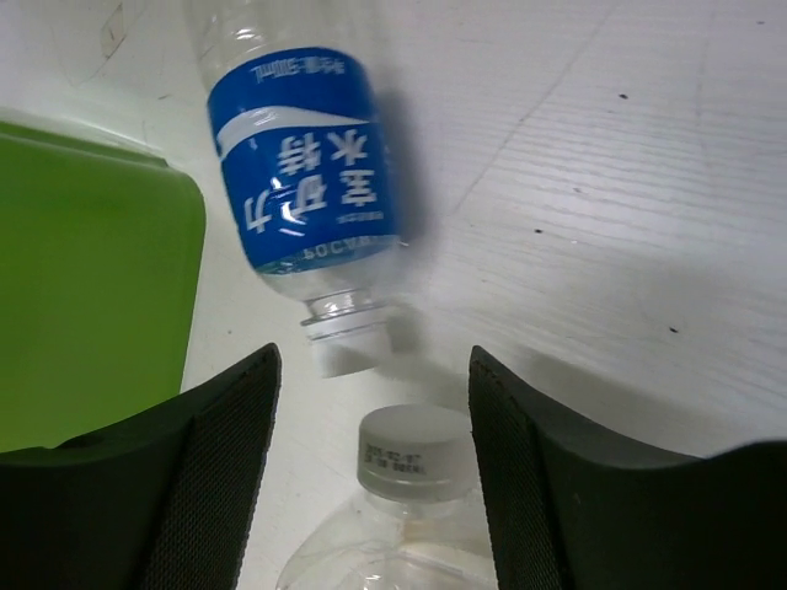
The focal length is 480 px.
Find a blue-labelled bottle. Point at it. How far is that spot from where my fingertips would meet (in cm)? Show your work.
Where the fingertips would meet: at (373, 356), depth ≈ 14.9 cm
Blue-labelled bottle: at (293, 113), depth ≈ 16.0 cm
Ahead = object depth - fingertip depth = 16.0 - 14.9 = 1.1 cm
Right of the fingertips ≈ -2.7 cm
Down from the fingertips ≈ -7.9 cm
Straight-line distance = sqrt(ahead^2 + right^2 + down^2) = sqrt(1.1^2 + (-2.7)^2 + (-7.9)^2) = 8.4 cm
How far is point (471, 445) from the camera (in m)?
0.15
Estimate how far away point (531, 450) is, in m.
0.08
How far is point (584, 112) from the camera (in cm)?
16.6
